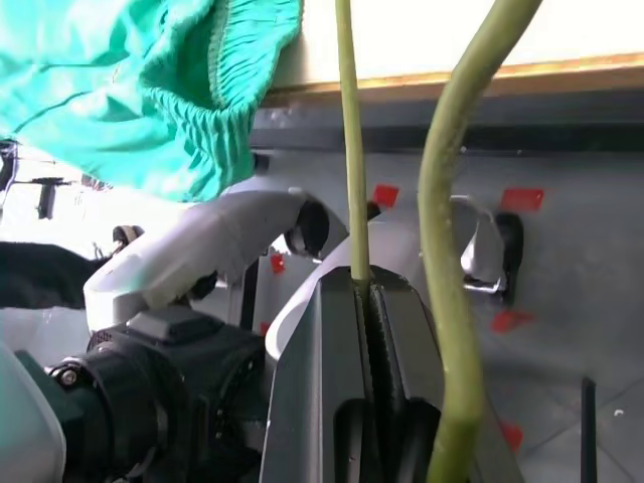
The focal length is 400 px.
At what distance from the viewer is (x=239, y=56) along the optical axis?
17.2 centimetres

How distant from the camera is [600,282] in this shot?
2.160 ft

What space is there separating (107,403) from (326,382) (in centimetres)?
16.4

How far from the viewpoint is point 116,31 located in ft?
0.636

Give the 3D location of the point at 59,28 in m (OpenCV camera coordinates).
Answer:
(-0.143, -0.119, 0.220)

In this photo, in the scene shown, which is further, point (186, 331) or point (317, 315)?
point (186, 331)

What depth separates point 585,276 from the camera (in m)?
0.669

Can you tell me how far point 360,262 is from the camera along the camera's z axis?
8.6 cm

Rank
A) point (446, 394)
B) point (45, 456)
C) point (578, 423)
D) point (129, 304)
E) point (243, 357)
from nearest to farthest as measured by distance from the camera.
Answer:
1. point (446, 394)
2. point (45, 456)
3. point (243, 357)
4. point (129, 304)
5. point (578, 423)

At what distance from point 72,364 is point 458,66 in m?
0.205

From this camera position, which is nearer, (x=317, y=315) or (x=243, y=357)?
(x=317, y=315)

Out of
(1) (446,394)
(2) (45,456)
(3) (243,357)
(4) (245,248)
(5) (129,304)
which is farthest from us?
(4) (245,248)

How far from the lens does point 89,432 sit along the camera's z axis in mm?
171

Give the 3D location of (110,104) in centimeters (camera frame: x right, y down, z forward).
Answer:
(-11.2, -7.4, 21.4)

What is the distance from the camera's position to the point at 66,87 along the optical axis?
0.237 meters

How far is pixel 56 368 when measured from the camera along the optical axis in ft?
0.592

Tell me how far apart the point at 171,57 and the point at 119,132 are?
0.234ft

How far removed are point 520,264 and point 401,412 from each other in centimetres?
74.6

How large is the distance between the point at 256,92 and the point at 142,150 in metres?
0.091

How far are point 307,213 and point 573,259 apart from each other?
46.3 cm

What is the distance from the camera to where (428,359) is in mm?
65

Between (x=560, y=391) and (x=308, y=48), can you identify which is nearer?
(x=308, y=48)

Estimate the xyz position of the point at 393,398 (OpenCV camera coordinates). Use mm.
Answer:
(12, 24, 62)
